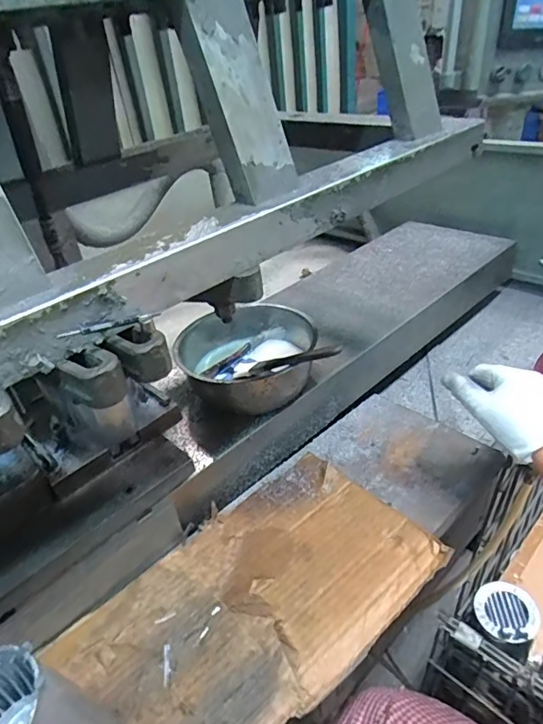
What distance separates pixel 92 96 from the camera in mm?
579

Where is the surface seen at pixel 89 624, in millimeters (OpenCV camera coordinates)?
(-181, 261, 485)

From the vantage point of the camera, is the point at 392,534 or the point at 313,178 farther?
the point at 392,534

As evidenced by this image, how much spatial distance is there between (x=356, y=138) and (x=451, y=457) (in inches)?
18.10

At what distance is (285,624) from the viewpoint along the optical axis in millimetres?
457

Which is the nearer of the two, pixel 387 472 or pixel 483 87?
pixel 387 472

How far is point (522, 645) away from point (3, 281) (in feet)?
2.572

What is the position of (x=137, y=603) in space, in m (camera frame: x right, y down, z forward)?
(-0.137, 0.246, 0.499)

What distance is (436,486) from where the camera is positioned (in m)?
0.572

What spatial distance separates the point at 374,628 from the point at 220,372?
360 millimetres

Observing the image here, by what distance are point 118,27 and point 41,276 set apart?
14.23 inches

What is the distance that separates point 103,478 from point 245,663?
226 millimetres

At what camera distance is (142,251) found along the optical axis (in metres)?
0.355

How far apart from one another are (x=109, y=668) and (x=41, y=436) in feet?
0.781

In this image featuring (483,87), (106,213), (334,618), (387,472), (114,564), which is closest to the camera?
(334,618)

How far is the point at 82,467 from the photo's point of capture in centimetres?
50.7

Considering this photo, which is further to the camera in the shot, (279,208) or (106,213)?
(106,213)

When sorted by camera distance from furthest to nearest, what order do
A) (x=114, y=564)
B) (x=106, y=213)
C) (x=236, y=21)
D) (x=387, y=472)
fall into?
(x=106, y=213) > (x=387, y=472) > (x=114, y=564) > (x=236, y=21)

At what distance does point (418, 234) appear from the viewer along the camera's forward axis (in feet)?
3.488

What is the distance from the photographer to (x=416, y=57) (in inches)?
20.36

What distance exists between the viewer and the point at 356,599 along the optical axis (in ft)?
1.535

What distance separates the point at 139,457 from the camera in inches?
21.33

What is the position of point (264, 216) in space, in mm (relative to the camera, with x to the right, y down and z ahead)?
(-5, -119, 398)
